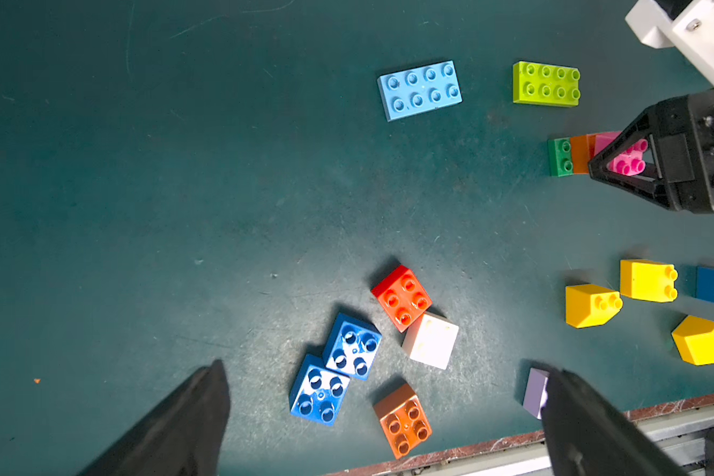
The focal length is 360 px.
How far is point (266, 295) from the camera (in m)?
0.248
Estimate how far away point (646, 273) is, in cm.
32.2
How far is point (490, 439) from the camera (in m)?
0.302
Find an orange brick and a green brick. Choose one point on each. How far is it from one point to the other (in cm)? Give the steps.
Orange brick: pixel (401, 415), depth ≈ 26.5 cm
Green brick: pixel (562, 167), depth ≈ 31.0 cm
Difference across the image ≈ 22.4 cm
Depth difference = 31.0 − 26.5 = 4.5 cm
Distance = √(difference across the image² + depth difference²) = √(22.4² + 4.5²) = 22.8 cm
